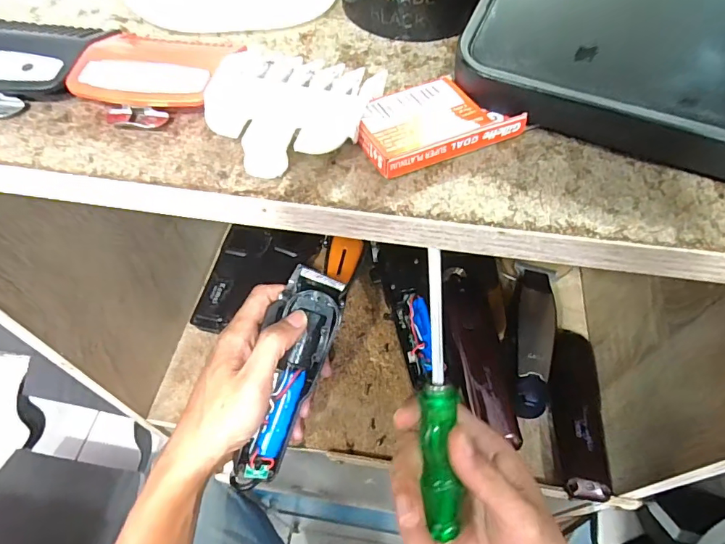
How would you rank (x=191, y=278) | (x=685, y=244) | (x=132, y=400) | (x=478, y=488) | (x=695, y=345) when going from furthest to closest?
(x=191, y=278) > (x=132, y=400) > (x=695, y=345) > (x=478, y=488) > (x=685, y=244)

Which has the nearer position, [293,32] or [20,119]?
[20,119]

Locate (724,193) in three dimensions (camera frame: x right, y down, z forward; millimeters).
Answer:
(102, -22, 129)

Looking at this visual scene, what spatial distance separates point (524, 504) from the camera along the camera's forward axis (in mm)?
255

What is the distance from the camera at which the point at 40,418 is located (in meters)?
1.074

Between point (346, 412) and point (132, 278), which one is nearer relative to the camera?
point (132, 278)

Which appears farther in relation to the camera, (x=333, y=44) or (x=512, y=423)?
(x=512, y=423)

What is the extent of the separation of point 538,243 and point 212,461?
28.9cm

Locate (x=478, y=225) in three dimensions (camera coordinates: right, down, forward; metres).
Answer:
(0.032, -0.013, 0.125)

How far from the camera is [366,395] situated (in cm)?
39.8

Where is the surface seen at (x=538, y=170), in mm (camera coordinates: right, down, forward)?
(52, -30, 136)

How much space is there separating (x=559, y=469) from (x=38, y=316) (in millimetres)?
375

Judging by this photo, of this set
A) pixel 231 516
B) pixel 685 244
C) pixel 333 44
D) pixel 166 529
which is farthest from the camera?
pixel 231 516

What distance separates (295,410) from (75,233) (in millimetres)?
200

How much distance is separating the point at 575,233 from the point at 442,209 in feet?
0.118

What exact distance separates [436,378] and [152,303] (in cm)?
24.3

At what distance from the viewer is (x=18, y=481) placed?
3.253 ft

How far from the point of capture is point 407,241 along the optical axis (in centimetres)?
13.4

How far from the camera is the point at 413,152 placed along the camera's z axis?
13.0cm

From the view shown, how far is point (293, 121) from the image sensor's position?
0.133m

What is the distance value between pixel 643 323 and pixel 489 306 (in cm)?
11.5

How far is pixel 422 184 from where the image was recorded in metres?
0.133

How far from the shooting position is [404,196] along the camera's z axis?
0.428 feet
